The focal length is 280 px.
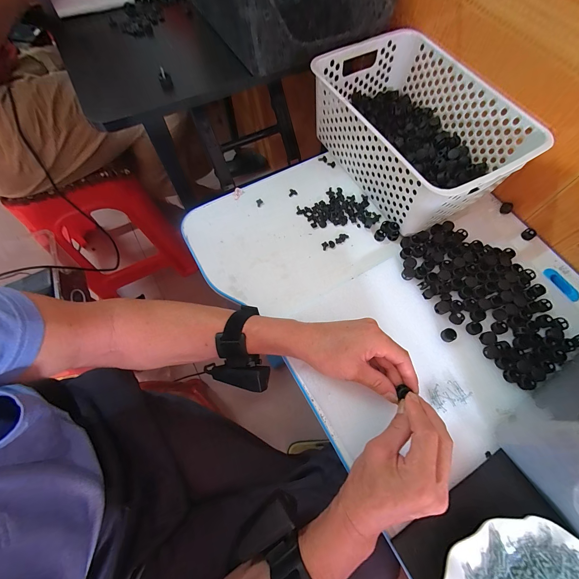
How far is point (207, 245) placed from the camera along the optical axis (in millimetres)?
436

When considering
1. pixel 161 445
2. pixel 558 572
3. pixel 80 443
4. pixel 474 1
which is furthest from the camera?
pixel 474 1

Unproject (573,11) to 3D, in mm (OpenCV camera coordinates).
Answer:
(314, -304, 319)

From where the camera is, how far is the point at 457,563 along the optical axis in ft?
0.785

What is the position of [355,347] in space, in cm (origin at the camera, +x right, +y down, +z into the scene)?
(7.0, 6.3, 28.6)

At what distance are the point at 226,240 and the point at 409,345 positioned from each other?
0.305 m

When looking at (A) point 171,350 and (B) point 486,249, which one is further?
(B) point 486,249

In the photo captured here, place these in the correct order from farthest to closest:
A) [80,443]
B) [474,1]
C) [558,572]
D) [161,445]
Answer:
[474,1] > [161,445] > [80,443] > [558,572]

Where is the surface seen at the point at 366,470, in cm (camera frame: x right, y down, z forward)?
(7.3, 17.2, 24.9)

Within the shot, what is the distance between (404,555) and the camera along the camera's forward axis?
0.850ft

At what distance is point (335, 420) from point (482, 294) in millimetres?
265

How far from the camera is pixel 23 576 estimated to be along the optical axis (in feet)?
0.685

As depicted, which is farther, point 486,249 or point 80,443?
point 486,249

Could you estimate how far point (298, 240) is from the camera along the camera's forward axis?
43.6 centimetres

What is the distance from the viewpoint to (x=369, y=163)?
42.1 cm

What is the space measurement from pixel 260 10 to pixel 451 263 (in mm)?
419

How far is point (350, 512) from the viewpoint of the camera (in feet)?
0.799

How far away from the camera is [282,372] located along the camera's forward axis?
1.013 m

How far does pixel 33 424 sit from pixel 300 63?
56.9 cm

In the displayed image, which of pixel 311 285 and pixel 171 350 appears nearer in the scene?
pixel 171 350

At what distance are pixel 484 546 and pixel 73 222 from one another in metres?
1.499

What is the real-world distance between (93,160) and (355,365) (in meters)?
0.779

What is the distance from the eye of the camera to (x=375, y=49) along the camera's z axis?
0.474m
